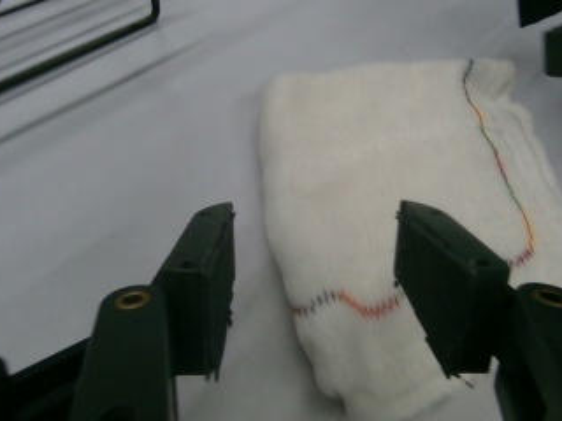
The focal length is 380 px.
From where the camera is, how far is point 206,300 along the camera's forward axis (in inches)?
2.80

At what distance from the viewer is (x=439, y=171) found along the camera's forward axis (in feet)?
0.61

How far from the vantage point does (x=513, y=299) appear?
0.07 meters

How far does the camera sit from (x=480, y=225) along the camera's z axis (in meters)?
0.17

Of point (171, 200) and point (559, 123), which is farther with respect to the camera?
point (559, 123)

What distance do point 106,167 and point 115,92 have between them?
0.142 feet

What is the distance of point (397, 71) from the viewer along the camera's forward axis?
200mm

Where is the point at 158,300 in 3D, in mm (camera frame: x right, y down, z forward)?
(-21, 16, 67)

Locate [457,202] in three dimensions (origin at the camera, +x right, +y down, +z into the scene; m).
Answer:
(0.082, -0.004, 0.177)

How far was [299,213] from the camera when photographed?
0.16 m

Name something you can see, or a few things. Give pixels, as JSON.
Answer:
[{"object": "black wire rack", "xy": [18, 53]}]

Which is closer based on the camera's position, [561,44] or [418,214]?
[418,214]

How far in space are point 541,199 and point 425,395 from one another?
0.359 feet

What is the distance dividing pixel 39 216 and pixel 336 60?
16.6 centimetres

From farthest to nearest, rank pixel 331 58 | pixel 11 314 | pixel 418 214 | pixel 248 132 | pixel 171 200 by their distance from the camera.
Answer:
pixel 331 58
pixel 248 132
pixel 171 200
pixel 11 314
pixel 418 214

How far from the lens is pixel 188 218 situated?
6.14 inches

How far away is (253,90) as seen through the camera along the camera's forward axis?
0.637 feet

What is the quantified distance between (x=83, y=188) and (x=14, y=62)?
82 mm
